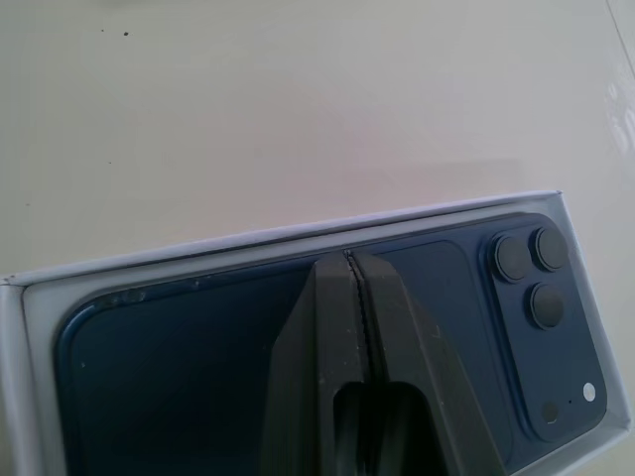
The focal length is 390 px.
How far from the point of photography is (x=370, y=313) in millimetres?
68

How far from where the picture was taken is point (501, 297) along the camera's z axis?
124 millimetres

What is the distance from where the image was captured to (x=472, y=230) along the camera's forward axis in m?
0.125

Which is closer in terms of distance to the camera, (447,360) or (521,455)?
(447,360)

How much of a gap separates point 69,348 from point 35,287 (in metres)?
0.020

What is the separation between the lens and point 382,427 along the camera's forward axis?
0.061 meters

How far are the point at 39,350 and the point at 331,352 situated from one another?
2.62 inches

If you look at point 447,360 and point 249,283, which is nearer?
point 447,360

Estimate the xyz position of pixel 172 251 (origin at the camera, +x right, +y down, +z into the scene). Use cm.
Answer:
(-3.6, 0.4, 10.2)

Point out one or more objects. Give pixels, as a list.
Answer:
- dark navy phone [180, 377]

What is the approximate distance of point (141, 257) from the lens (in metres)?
0.099

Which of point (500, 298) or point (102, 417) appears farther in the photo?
point (500, 298)

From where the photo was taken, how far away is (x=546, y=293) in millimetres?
130

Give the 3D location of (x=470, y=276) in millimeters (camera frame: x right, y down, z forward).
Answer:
(49, 12, 121)

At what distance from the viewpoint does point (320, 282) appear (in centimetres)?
7.4

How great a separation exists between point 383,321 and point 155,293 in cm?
5.1

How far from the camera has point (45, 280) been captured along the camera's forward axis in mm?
89
